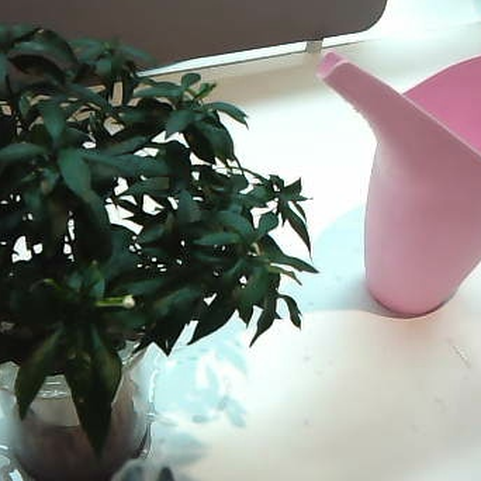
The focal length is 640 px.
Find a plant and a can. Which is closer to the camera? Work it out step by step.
Plant: at (48, 235), depth ≈ 22.8 cm
Can: at (454, 177), depth ≈ 44.3 cm
Compare the depths: 22.8 < 44.3
Closer: plant
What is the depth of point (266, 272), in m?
0.25
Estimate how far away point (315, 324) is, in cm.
57.5
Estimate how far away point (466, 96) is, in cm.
53.2
